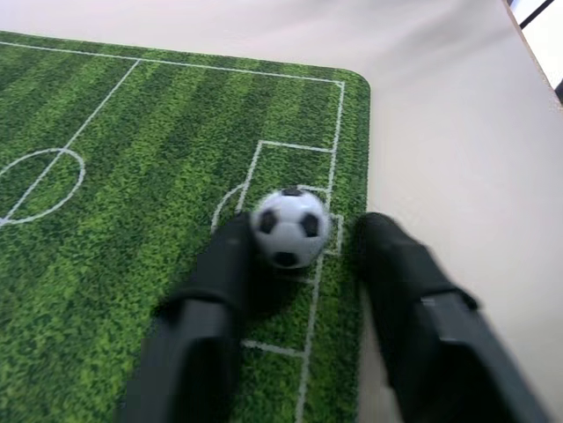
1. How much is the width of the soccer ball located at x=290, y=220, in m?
It measures about 0.018m.
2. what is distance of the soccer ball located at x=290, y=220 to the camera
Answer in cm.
It's about 8.2cm away.
